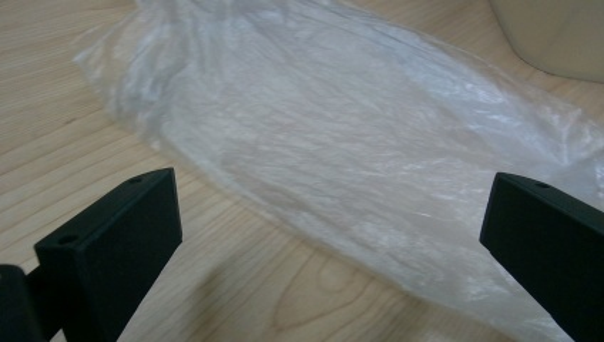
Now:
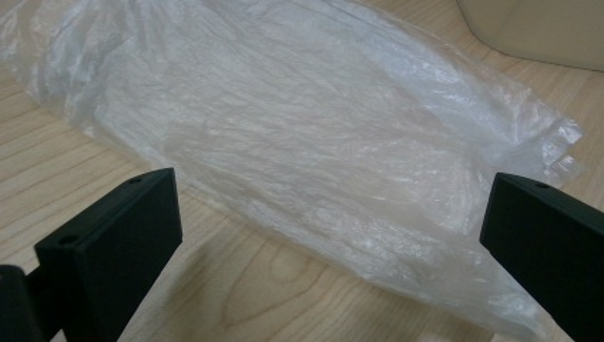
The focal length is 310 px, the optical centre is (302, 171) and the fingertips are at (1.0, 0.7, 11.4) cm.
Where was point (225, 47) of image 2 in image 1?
[275, 69]
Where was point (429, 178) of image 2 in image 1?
[474, 197]
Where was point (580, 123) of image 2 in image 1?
out of view
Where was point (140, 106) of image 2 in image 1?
[200, 123]
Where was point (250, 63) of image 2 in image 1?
[298, 84]
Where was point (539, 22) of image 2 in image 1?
[589, 41]
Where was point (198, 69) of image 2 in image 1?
[251, 89]
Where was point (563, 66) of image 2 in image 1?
out of view
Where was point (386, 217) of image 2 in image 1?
[432, 233]
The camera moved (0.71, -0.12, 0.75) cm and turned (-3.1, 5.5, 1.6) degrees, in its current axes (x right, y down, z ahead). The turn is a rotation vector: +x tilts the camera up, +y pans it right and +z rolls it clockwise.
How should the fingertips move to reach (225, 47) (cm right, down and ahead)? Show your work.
Same point in image 1: (275, 69)
Lens distortion: small
Without the rotation = (275, 69) rotated by (3.1, -5.5, -1.6) degrees = (241, 50)
Parallax in x = 241 − 225 = 16 px
Pixels from centre = 241 − 302 = -61 px
Depth = (focal length × move right − pixels from centre × move ahead) ÷ parallax = (310 × 0.71 − (-61) × 0.75) ÷ 16 = (220.1 − (-45.75)) ÷ 16 = 265.85 ÷ 16 = 16.6 cm
Right of the camera = (x − centre x) × depth ÷ focal length = (225 − 302) × 16.6 ÷ 310 = -4.1 cm
Down from the camera = (y − centre y) × depth ÷ focal length = (47 − 171) × 16.6 ÷ 310 = -6.6 cm
From the fingertips = (right, down, depth) − fingertips = (-4.1, -6.6, 16.6) − (1.0, 0.7, 11.4) = (-5.1, -7.3, 5.2) cm
Is that point where the fingertips would close? no
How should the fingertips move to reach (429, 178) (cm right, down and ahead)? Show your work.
Same point in image 1: (474, 197)
Lens distortion: small
Without the rotation = (474, 197) rotated by (3.1, -5.5, -1.6) degrees = (437, 175)
Parallax in x = 437 − 429 = 8 px, too small to triangulate
Depth ≈ 13.4 cm
Right of the camera = (x − centre x) × depth ÷ focal length = (429 − 302) × 13.4 ÷ 310 = 5.5 cm
Down from the camera = (y − centre y) × depth ÷ focal length = (178 − 171) × 13.4 ÷ 310 = 0.3 cm
From the fingertips = (right, down, depth) − fingertips = (5.5, 0.3, 13.4) − (1.0, 0.7, 11.4) = (4.5, -0.4, 2.0) cm
Is that point where the fingertips would close? no
